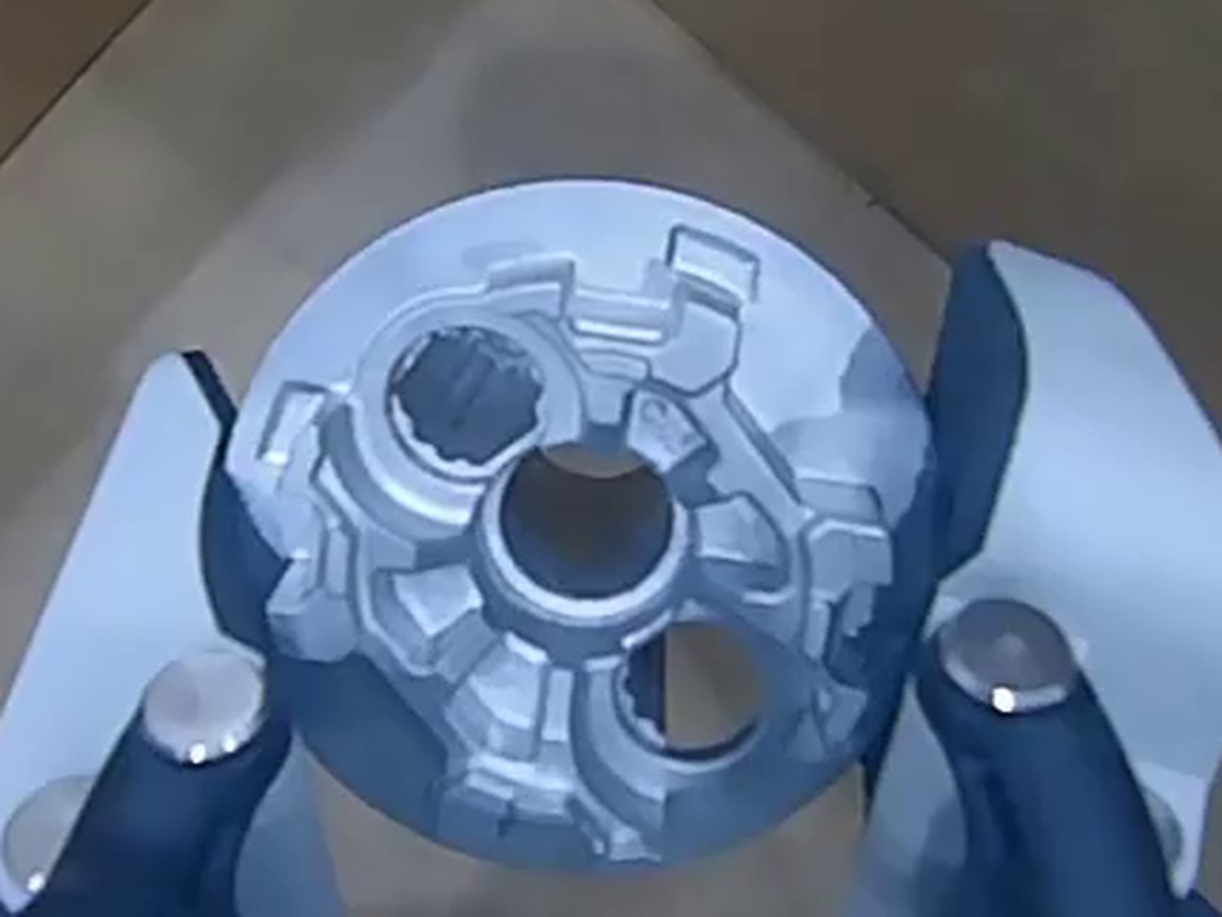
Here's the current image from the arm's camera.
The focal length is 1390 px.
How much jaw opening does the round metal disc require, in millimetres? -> about 53mm
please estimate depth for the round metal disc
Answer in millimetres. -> about 102mm
